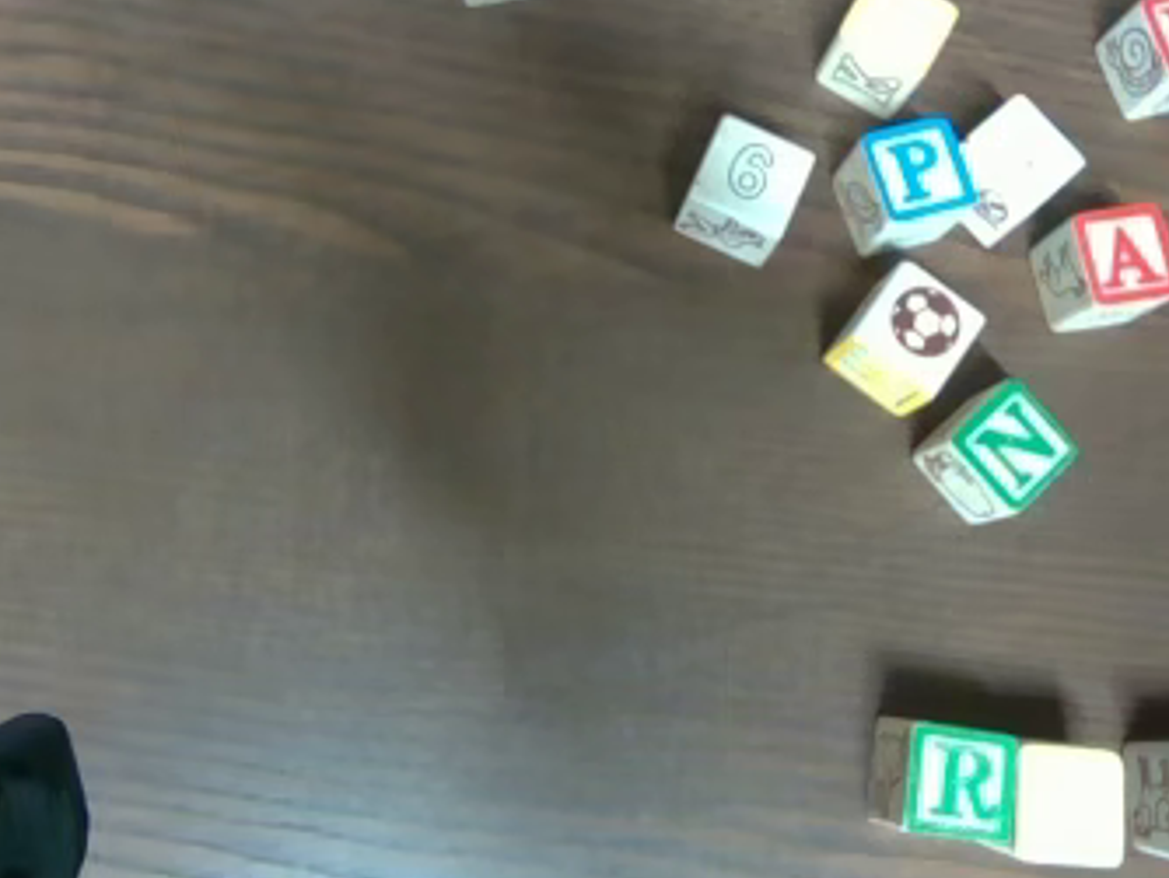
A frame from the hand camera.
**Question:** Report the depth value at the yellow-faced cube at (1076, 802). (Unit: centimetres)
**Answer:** 30.1

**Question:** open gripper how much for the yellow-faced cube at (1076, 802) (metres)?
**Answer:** 0.030

